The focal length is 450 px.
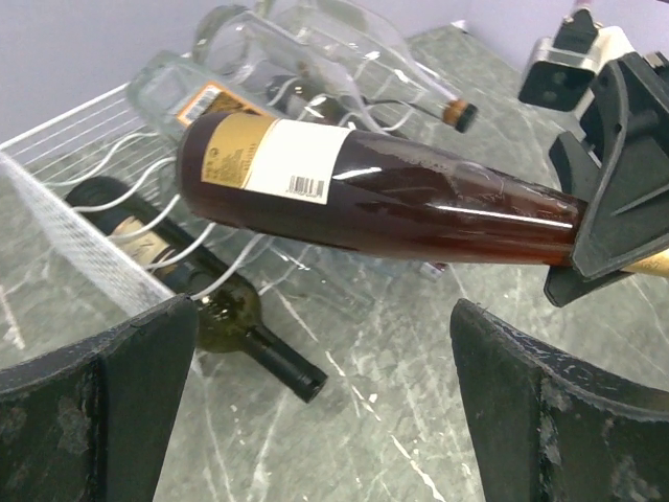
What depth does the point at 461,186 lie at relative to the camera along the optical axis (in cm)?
23.9

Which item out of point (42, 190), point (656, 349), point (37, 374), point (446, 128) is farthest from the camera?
point (446, 128)

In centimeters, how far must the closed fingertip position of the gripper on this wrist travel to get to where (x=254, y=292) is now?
26.7

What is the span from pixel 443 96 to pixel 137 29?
351 millimetres

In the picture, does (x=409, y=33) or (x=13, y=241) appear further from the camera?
(x=409, y=33)

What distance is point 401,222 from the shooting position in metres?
0.243

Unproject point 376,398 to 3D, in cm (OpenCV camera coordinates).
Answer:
(4.1, 14.1, 42.7)

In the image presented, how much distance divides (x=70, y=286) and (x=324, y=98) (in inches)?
12.53

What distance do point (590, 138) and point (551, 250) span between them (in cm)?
10.5

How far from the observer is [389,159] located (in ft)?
0.801

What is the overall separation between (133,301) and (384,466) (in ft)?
0.856

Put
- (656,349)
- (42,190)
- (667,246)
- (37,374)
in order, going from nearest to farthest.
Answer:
1. (37,374)
2. (667,246)
3. (42,190)
4. (656,349)

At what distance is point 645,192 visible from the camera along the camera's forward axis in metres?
0.224

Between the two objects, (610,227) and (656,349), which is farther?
(656,349)

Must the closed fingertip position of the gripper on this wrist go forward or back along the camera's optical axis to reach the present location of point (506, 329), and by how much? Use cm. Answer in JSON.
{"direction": "back", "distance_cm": 3.8}

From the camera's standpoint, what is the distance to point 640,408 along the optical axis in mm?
62

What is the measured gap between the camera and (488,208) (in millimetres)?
236

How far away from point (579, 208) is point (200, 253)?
0.298 m

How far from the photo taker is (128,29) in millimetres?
503

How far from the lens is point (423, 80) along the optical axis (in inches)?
18.52

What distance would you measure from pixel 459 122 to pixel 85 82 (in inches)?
16.41

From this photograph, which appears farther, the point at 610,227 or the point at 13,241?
the point at 13,241

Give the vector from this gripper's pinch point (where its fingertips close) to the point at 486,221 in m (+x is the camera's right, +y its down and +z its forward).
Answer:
(0.084, -0.034, 0.088)

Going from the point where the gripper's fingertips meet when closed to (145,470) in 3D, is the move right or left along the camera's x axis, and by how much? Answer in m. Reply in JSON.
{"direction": "left", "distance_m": 0.043}

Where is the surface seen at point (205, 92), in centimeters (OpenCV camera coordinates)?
(-10.8, -13.2, 37.8)

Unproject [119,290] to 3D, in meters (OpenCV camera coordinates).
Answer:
(-0.188, 0.034, 0.396)

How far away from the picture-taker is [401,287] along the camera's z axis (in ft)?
1.650
